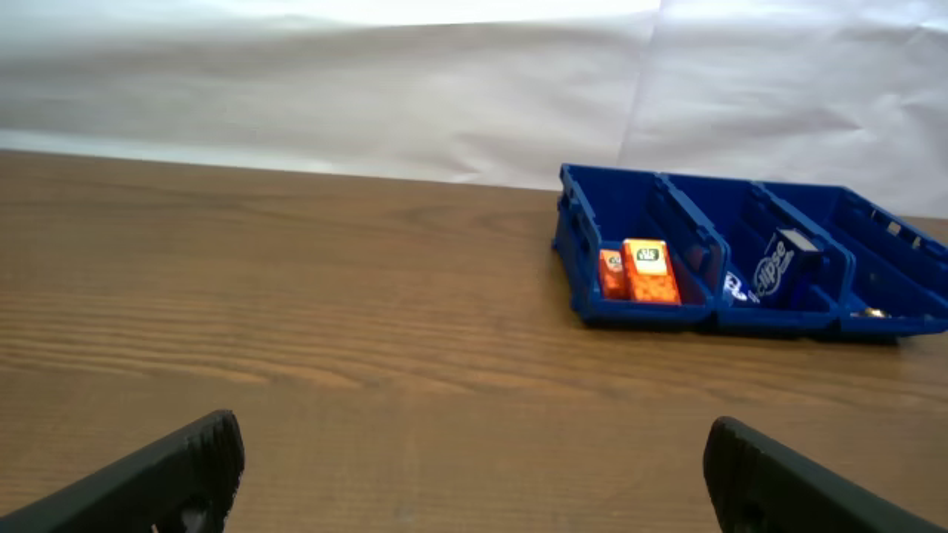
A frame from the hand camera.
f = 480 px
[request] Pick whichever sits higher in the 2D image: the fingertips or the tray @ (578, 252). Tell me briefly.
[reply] The tray @ (578, 252) is higher in the 2D image.
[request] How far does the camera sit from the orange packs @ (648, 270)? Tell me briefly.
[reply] The camera is 15.2 inches from the orange packs @ (648, 270).
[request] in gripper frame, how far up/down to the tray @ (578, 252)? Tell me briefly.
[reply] Move the gripper 3.6 inches down.
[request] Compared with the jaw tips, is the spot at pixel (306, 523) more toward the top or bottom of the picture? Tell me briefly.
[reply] The spot at pixel (306, 523) is closer to the bottom edge than the jaw tips.
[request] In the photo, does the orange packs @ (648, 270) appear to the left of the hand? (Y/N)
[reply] N.
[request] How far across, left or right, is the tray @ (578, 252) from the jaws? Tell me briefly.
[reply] My estimate is 3.0 inches right.
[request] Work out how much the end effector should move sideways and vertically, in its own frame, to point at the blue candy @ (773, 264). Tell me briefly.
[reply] Shift 9.7 inches right and 4.2 inches down.
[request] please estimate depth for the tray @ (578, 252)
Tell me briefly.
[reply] The tray @ (578, 252) sits about 15.6 inches away.
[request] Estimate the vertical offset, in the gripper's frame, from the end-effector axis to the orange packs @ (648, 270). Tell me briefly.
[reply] Go 4.0 inches down.
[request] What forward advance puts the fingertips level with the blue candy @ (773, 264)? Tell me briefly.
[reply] 12.3 inches along the approach axis.
